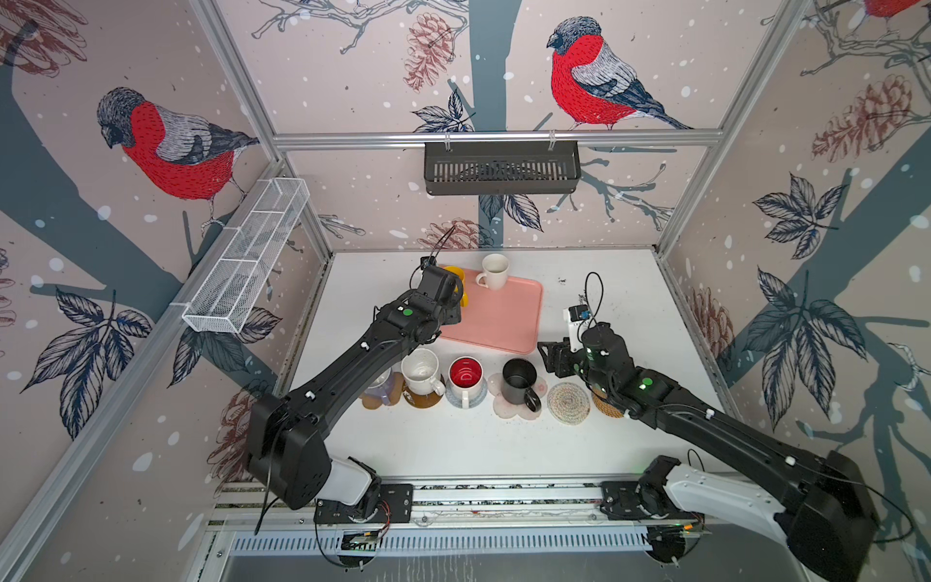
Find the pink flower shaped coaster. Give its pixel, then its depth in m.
(505, 410), 0.876 m
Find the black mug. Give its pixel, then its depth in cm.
(519, 376), 91.4 cm
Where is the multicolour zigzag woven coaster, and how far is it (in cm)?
(568, 403), 88.2 cm
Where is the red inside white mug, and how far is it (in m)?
(466, 375), 0.911 m
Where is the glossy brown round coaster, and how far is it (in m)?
(417, 400), 0.885 m
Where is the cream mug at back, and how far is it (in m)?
(494, 276), 1.063 m
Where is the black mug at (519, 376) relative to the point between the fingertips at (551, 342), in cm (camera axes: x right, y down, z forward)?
-6.3, 10.7, 10.1
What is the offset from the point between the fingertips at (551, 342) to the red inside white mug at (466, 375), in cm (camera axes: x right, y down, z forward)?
-20.0, 10.2, 9.7
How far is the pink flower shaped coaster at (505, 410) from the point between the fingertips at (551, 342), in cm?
21.6
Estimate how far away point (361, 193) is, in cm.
109.8
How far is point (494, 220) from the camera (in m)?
1.195
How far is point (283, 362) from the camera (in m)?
1.019
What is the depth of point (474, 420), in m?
0.866
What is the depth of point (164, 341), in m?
0.596
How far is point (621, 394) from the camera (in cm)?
58.9
